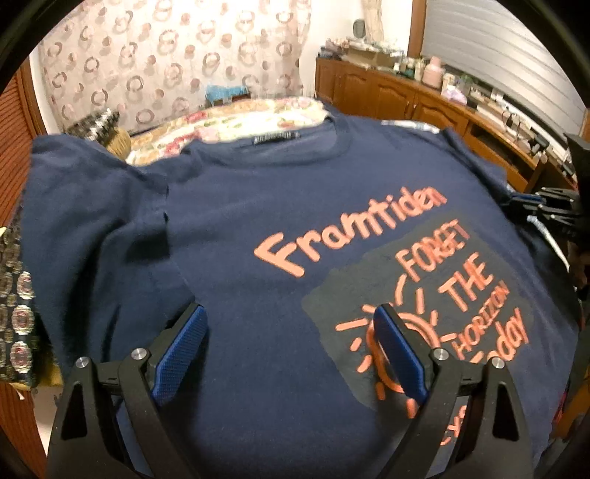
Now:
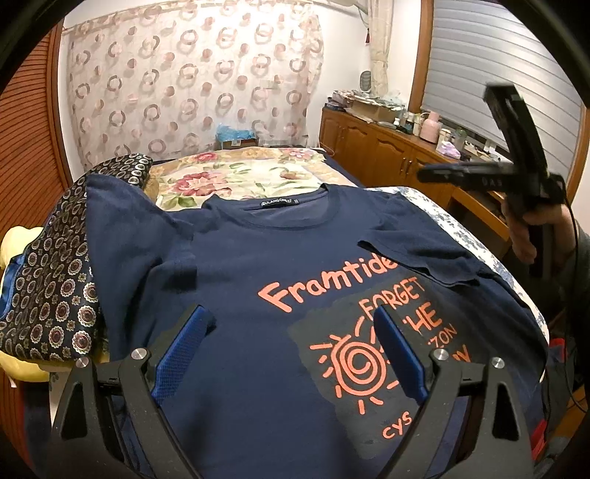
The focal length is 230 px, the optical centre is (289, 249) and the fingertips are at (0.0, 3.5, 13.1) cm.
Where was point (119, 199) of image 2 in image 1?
[63, 157]
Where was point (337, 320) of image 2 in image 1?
[371, 281]
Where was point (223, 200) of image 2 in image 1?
[208, 144]
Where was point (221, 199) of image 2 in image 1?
[205, 143]
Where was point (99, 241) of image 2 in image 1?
[33, 214]
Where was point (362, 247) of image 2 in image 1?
[388, 182]
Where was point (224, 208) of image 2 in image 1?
[207, 150]
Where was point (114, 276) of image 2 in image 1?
[49, 255]
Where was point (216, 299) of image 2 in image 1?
[198, 266]
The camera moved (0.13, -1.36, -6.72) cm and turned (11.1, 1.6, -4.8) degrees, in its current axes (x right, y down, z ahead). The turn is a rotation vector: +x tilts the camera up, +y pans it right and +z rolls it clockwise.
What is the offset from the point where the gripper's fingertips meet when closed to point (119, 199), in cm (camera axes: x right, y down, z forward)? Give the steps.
Same point in image 1: (63, 157)
Lens distortion: too large to triangulate
Depth by eye ≈ 16.7 cm
Right of the camera ≈ -15.9 cm
Down from the camera ≈ -4.7 cm
Offset = (right, down, depth) - fingertips = (-15.9, -4.7, 16.7) - (0.0, 3.5, 13.1) = (-15.9, -8.2, 3.6) cm
Between the fingers? no
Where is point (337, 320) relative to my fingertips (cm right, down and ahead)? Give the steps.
Same point in image 1: (371, 281)
Lens distortion: small
Corrected for the turn = (371, 281) rotated by (-11.1, -1.6, 4.8) degrees = (363, 335)
Disparity in x = 363 - 337 = 26 px
Pixels from centre = 363 - 289 = 74 px
Depth = (focal length · move right - pixels from centre · move ahead) / disparity = (230 · 0.13 - 74 · (-6.72)) / 26 = (29.9 - (-497.28)) / 26 = 527.18 / 26 = 20.3 cm
Right of the camera ≈ 4.4 cm
Down from the camera ≈ 6.6 cm
Offset = (right, down, depth) - fingertips = (4.4, 6.6, 20.3) - (0.0, 3.5, 13.1) = (4.4, 3.1, 7.2) cm
Between the fingers? no
